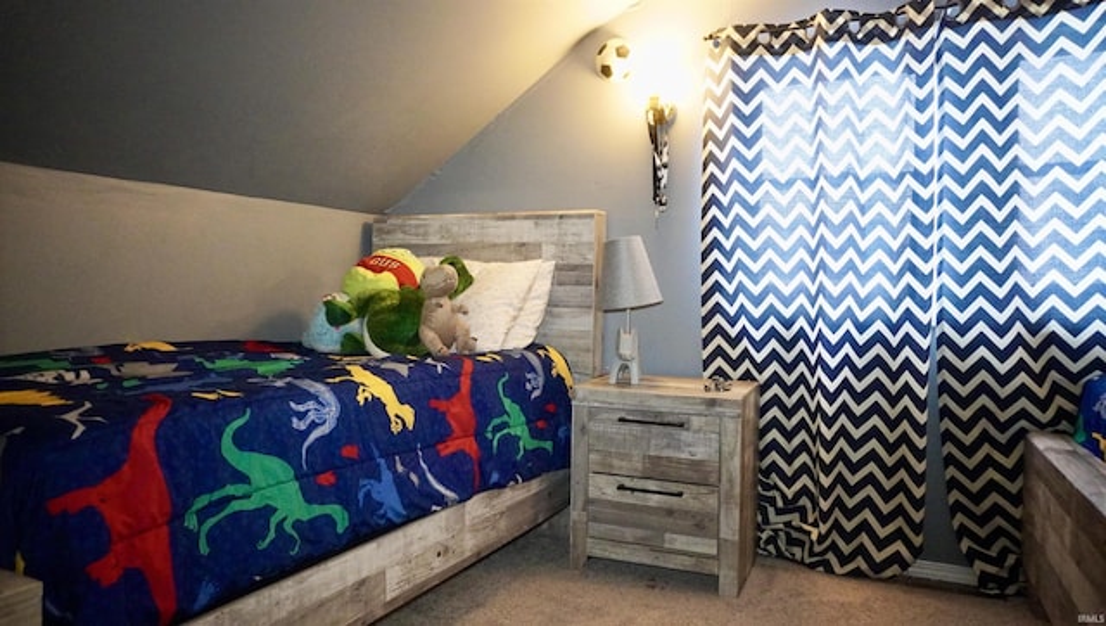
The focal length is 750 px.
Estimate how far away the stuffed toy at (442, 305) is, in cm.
235.5
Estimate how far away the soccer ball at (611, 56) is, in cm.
284.6
